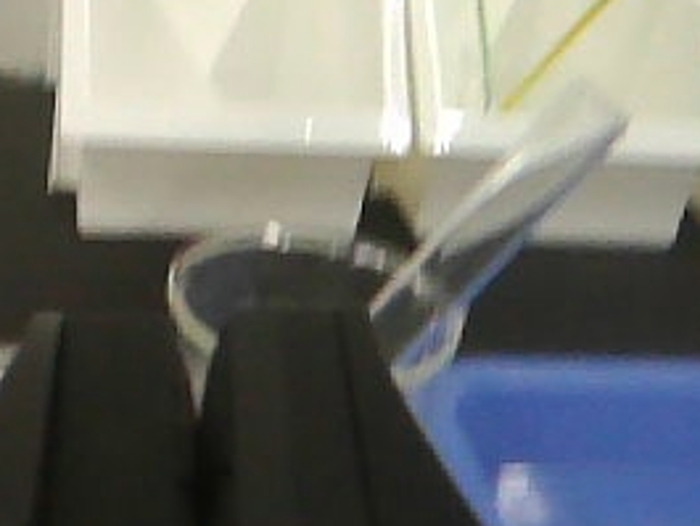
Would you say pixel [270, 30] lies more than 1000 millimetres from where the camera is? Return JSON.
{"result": false}
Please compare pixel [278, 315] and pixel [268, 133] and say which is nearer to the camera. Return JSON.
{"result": "pixel [278, 315]"}
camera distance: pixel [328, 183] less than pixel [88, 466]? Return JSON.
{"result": false}
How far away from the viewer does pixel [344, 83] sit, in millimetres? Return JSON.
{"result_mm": 612}
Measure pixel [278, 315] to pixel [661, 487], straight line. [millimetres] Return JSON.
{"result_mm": 384}
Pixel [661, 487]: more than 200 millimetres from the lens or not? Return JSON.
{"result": true}
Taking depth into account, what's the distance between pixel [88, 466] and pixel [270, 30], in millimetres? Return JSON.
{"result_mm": 672}
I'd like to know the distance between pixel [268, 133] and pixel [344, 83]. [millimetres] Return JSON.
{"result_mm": 74}
